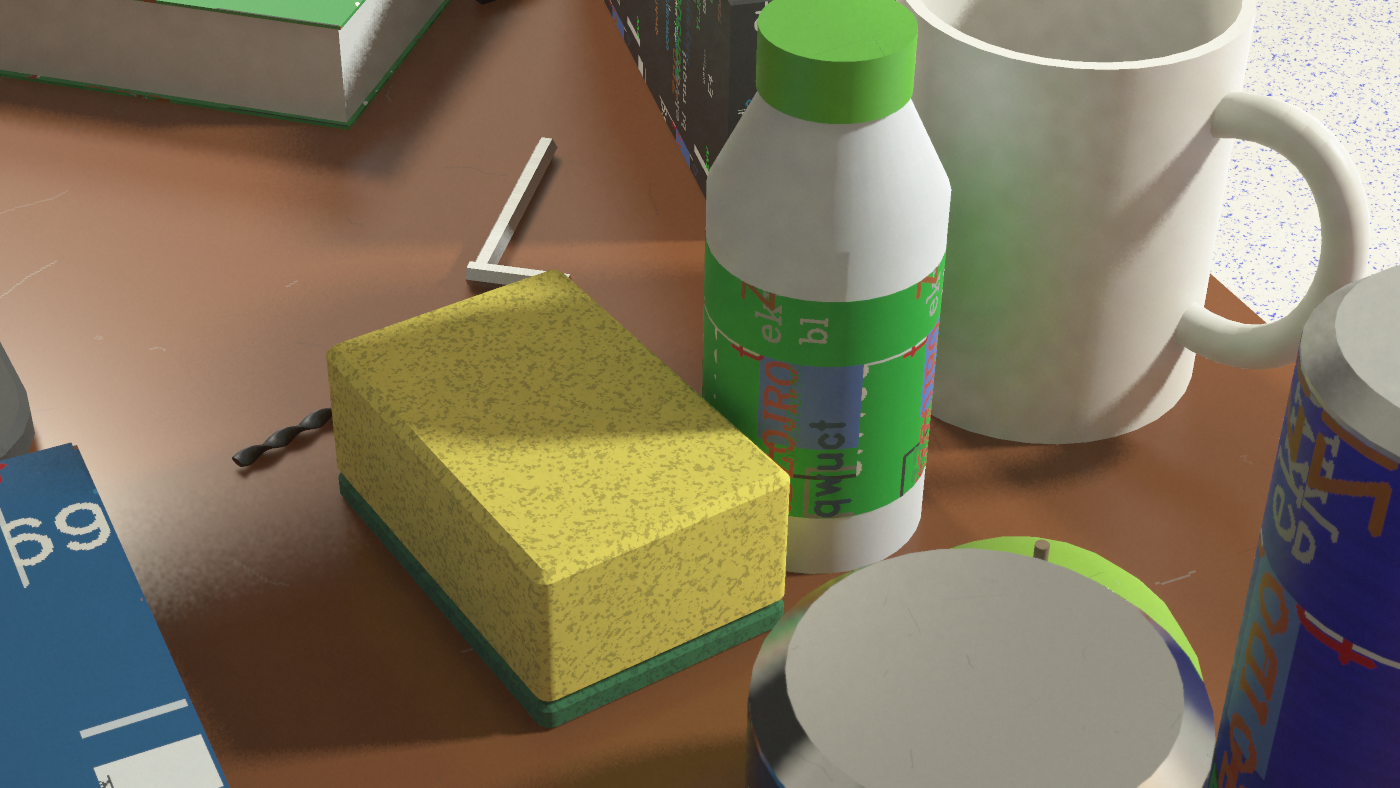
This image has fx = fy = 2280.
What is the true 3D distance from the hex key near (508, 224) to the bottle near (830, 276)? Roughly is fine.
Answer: 6 in
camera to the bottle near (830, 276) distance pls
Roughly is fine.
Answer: 17 in
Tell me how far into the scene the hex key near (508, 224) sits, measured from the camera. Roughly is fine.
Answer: 23 in
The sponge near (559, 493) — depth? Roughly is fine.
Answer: 17 in
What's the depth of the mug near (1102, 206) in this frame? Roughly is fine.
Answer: 19 in
